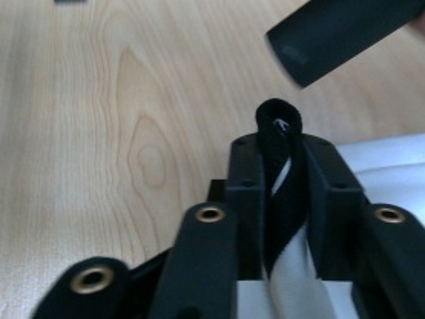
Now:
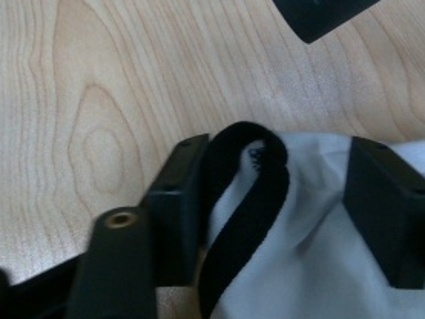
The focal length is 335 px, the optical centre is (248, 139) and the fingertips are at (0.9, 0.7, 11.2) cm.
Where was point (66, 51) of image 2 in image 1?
[125, 93]
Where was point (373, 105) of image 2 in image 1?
[345, 133]
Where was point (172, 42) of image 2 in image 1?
[200, 88]
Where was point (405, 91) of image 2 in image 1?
[371, 124]
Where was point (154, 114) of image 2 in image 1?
[186, 136]
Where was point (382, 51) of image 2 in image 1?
[354, 96]
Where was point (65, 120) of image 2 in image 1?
[125, 139]
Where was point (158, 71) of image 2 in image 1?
[190, 107]
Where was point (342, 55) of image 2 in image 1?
[324, 99]
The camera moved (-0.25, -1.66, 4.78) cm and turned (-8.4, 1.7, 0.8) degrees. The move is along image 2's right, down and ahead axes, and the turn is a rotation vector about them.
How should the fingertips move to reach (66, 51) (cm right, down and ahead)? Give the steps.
Match in image 1: (125, 93)
Lens distortion: small
Without the rotation = (125, 93) rotated by (8.4, -1.7, -0.8) degrees = (108, 43)
Parallax in x = 108 - 66 = 42 px
Pixels from centre = 108 - 248 = -140 px
Depth = (focal length * move right - pixels from centre * move ahead) / parallax = (335 * (-0.25) - (-140) * 4.78) / 42 = (-83.75 - (-669.2)) / 42 = 585.45 / 42 = 13.9 cm
Right of the camera = (x - centre x) * depth / focal length = (66 - 248) * 13.9 / 335 = -7.6 cm
Down from the camera = (y - centre y) * depth / focal length = (51 - 139) * 13.9 / 335 = -3.7 cm
From the fingertips = (right, down, depth) - fingertips = (-7.6, -3.7, 13.9) - (0.9, 0.7, 11.2) = (-8.5, -4.4, 2.7) cm
Between the fingers? no
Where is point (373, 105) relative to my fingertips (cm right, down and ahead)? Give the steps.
Match in image 1: (345, 133)
Lens distortion: small
Without the rotation = (345, 133) rotated by (8.4, -1.7, -0.8) degrees = (335, 82)
Parallax in x = 335 - 373 = -38 px
Pixels from centre = 335 - 248 = 87 px
Depth = (focal length * move right - pixels from centre * move ahead) / parallax = (335 * (-0.25) - 87 * 4.78) / (-38) = (-83.75 - 415.86) / (-38) = -499.61 / (-38) = 13.1 cm
Right of the camera = (x - centre x) * depth / focal length = (373 - 248) * 13.1 / 335 = 4.9 cm
Down from the camera = (y - centre y) * depth / focal length = (105 - 139) * 13.1 / 335 = -1.3 cm
From the fingertips = (right, down, depth) - fingertips = (4.9, -1.3, 13.1) - (0.9, 0.7, 11.2) = (4.0, -2.0, 1.9) cm
Between the fingers? no
